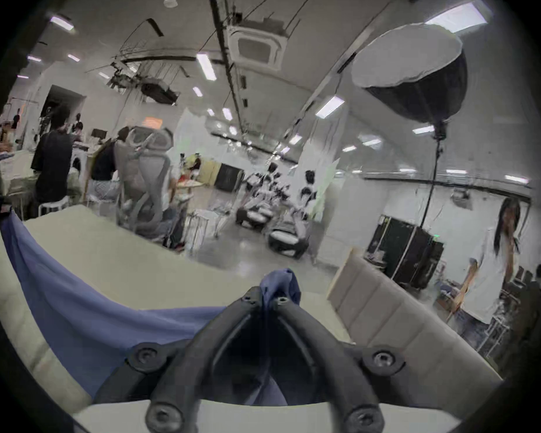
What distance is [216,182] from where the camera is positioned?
6.776 metres

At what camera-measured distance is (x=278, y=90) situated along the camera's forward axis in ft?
16.805

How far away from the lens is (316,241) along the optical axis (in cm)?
317.7

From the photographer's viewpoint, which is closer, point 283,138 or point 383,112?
point 383,112

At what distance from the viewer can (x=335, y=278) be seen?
0.992 meters

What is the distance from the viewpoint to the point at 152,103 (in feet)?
15.390

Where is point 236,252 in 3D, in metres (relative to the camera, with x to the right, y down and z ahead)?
(-0.496, 0.519, 2.325)

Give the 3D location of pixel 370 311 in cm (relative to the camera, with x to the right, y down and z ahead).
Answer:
(47.2, 44.7, 61.0)

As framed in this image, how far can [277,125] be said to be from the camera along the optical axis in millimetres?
7036

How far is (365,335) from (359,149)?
7.574m

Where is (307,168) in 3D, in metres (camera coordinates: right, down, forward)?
(1.304, -1.684, 5.551)

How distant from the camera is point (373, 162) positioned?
651.0 centimetres

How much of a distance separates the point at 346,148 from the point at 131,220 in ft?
24.183

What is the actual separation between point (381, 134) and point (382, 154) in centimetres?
109.5

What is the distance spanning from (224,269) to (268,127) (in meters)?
7.232

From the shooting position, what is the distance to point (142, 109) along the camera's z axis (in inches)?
182.05

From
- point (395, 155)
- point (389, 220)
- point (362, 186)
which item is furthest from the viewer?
point (395, 155)

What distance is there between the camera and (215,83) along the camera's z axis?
16.533 ft

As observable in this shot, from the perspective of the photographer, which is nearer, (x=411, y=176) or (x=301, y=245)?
(x=301, y=245)

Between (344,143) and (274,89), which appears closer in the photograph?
(274,89)

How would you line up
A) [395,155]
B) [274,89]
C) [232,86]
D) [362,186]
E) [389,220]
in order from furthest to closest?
[395,155] → [274,89] → [232,86] → [389,220] → [362,186]

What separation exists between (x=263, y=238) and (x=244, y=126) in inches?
237.10

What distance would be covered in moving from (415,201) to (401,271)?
366.3 centimetres
